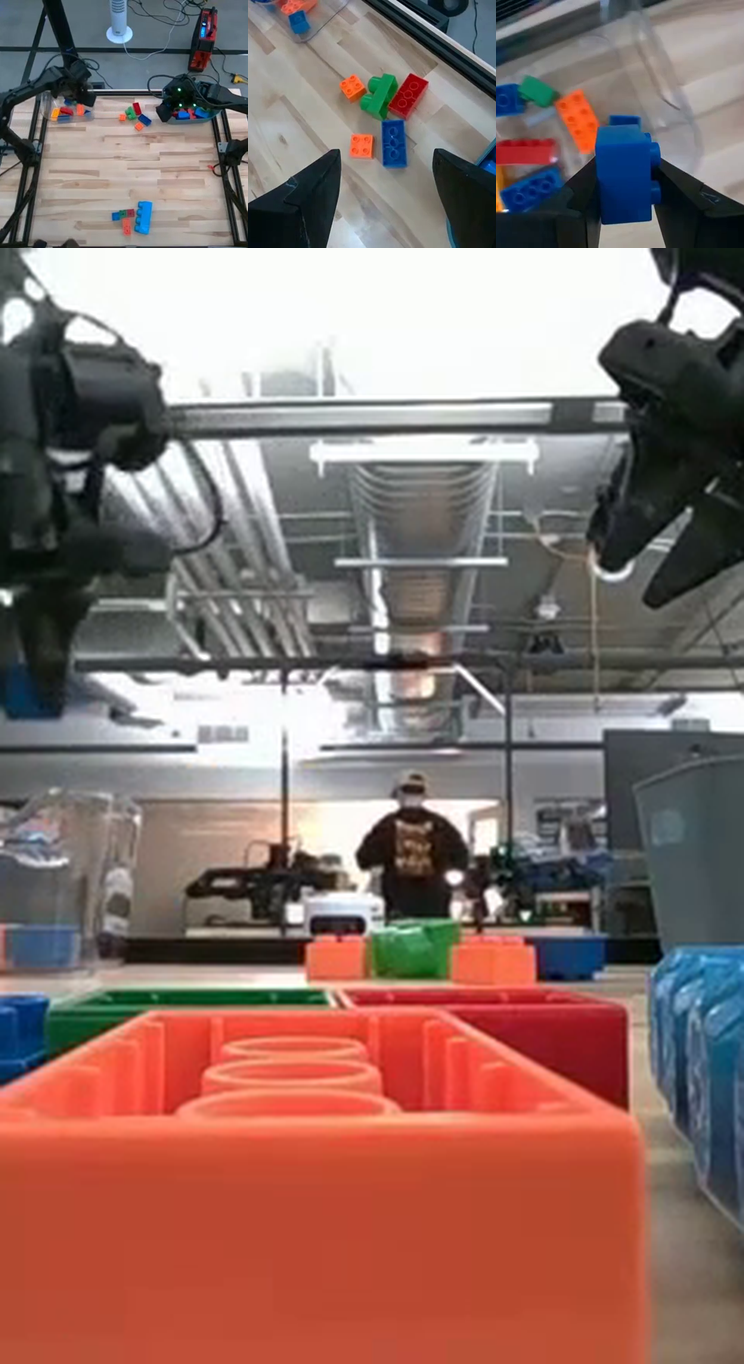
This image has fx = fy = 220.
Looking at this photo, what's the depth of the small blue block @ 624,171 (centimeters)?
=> 8.2 centimetres
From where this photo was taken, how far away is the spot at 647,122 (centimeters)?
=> 26.4 centimetres
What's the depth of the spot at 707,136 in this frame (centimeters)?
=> 26.9 centimetres
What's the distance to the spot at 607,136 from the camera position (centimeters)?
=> 9.4 centimetres
